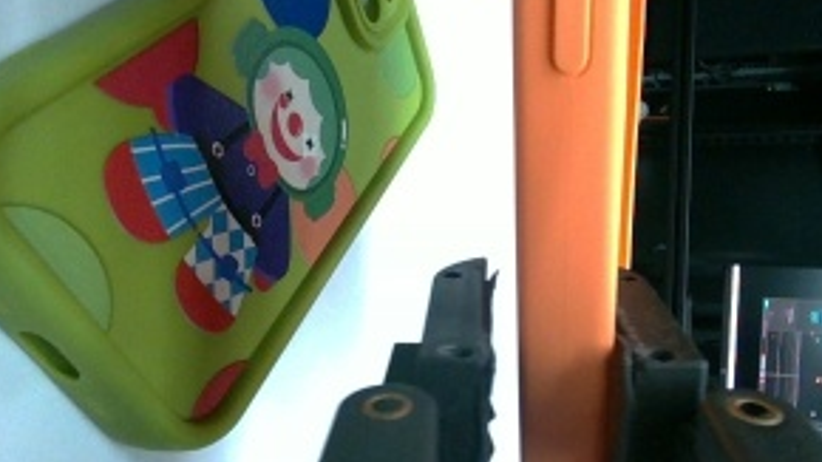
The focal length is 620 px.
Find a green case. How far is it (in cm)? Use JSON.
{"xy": [140, 179], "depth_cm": 10.5}
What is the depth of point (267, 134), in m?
0.14
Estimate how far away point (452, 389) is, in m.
0.08
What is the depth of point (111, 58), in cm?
9.8
